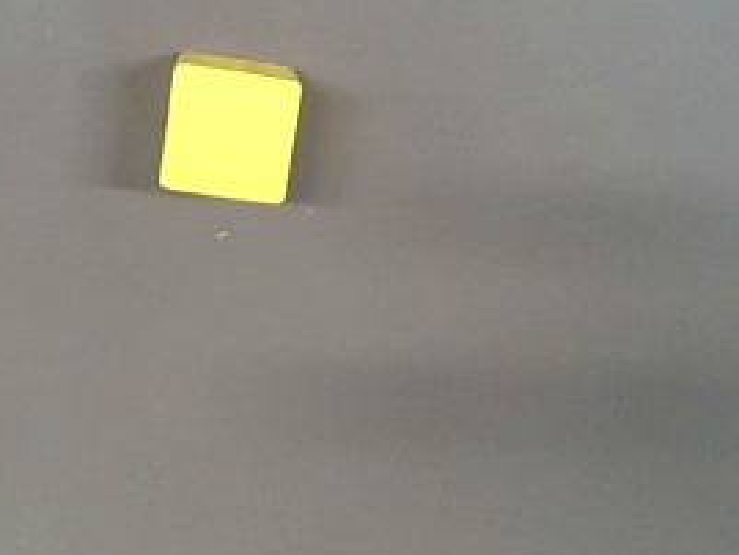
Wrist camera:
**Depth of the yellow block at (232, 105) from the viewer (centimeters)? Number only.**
40.6

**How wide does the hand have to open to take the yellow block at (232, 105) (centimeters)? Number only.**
4.8

